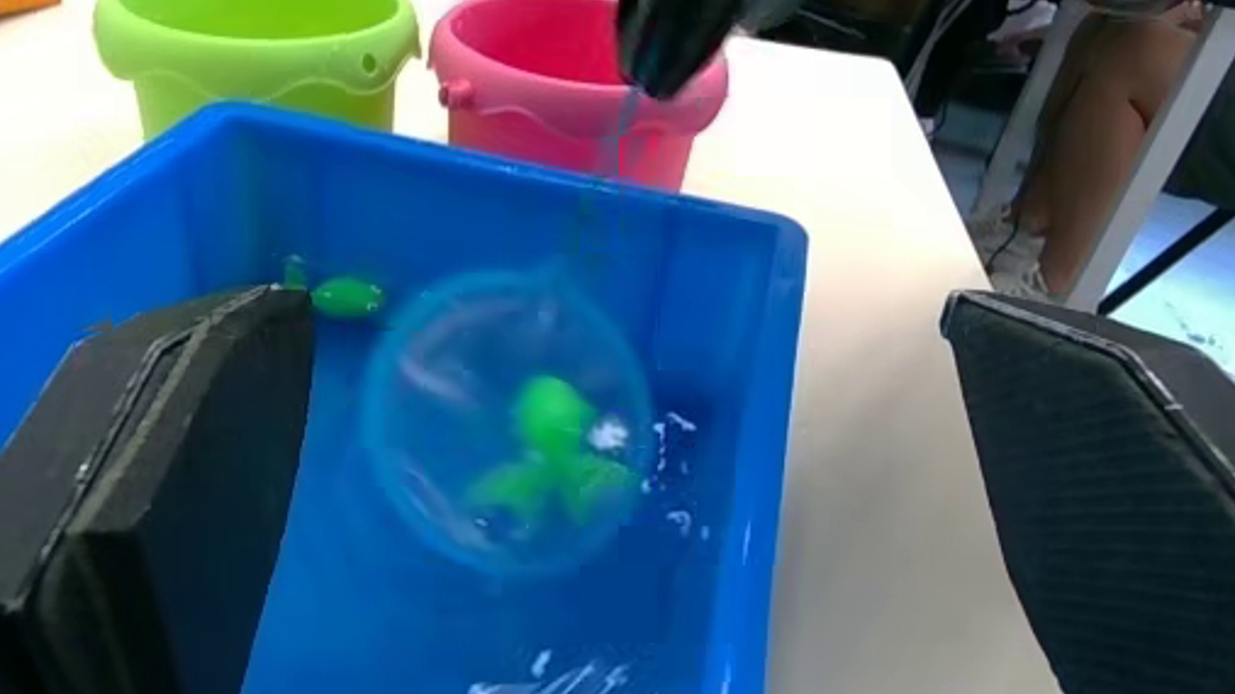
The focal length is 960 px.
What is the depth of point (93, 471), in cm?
6.0
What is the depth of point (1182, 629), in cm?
6.5
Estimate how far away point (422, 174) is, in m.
0.299
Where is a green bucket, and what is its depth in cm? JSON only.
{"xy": [256, 54], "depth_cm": 31.6}
